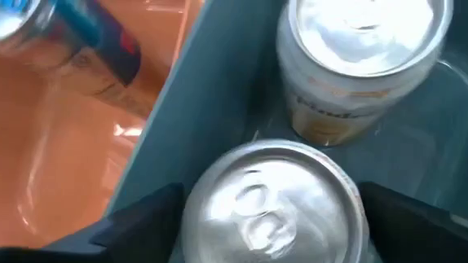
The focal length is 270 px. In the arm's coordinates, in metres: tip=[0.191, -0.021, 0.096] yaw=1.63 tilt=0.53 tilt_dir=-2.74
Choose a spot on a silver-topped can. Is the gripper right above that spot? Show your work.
Silver-topped can: at (272, 215)
Where the gripper would land: (274, 191)
Gap right in the image ≈ 0.002 m
Gap up in the image ≈ -0.007 m
Image right, in the arm's axes = (cos(yaw), sin(yaw)) = (cos(1.63), sin(1.63)) = (-0.059, 0.998)
Image up, in the arm's axes = (-sin(yaw), cos(yaw)) = (-0.998, -0.059)
Move = gap right × image right + gap up × image up = 0.002 × (-0.059, 0.998) + (-0.007) × (-0.998, -0.059) = (0.007, 0.002) m
New position = tip + move = (0.191, -0.021) + (0.007, 0.002) = (0.198, -0.019) m
Distance to move = √(0.007² + 0.002²) = 0.007 m
Lined up (within 0.02 m)? 0.007 < 0.02, so yes
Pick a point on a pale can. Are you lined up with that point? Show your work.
Pale can: at (359, 77)
Where the gripper would land: (274, 191)
Gap right in the image ≈ 0.033 m
Gap up in the image ≈ 0.041 m
Image right, in the arm's axes = (cos(yaw), sin(yaw)) = (cos(1.63), sin(1.63)) = (-0.059, 0.998)
Image up, in the arm's axes = (-sin(yaw), cos(yaw)) = (-0.998, -0.059)
Move = gap right × image right + gap up × image up = 0.033 × (-0.059, 0.998) + 0.041 × (-0.998, -0.059) = (-0.043, 0.031) m
New position = tip + move = (0.191, -0.021) + (-0.043, 0.031) = (0.148, 0.010) m
Distance to move = √((-0.043)² + 0.031²) = 0.053 m
Lined up (within 0.02 m)? 0.053 ≥ 0.02, so no
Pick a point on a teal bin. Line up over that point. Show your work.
Teal bin: at (228, 90)
Where the gripper would land: (274, 191)
Gap right in the image ≈ -0.029 m
Gap up in the image ≈ 0.057 m
Image right, in the arm's axes = (cos(yaw), sin(yaw)) = (cos(1.63), sin(1.63)) = (-0.059, 0.998)
Image up, in the arm's axes = (-sin(yaw), cos(yaw)) = (-0.998, -0.059)
Move = gap right × image right + gap up × image up = -0.029 × (-0.059, 0.998) + 0.057 × (-0.998, -0.059) = (-0.055, -0.032) m
New position = tip + move = (0.191, -0.021) + (-0.055, -0.032) = (0.136, -0.053) m
Distance to move = √((-0.055)² + (-0.032)²) = 0.064 m
Lined up before the move (within 0.02 m)? 0.064 ≥ 0.02, so no
